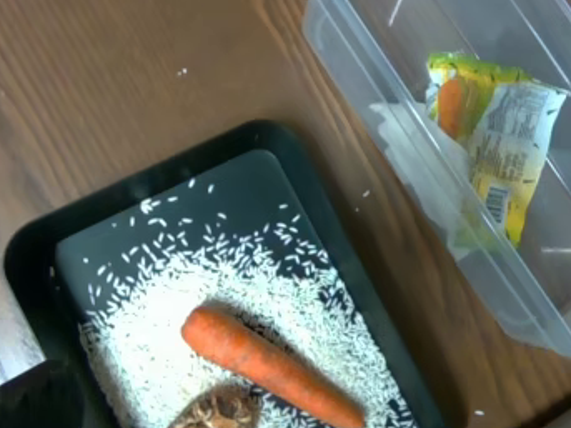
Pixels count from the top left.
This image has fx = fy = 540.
Question: fingers to the black tray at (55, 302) how far
I need it in cm. Digits only.
Answer: 30.1

Question: Robot, how far forward along the approach axis is the carrot at (218, 335) from your fingertips in cm? Digits only.
Answer: 18.9

Question: The carrot at (218, 335) is on the left or the right of the end effector?
Answer: left

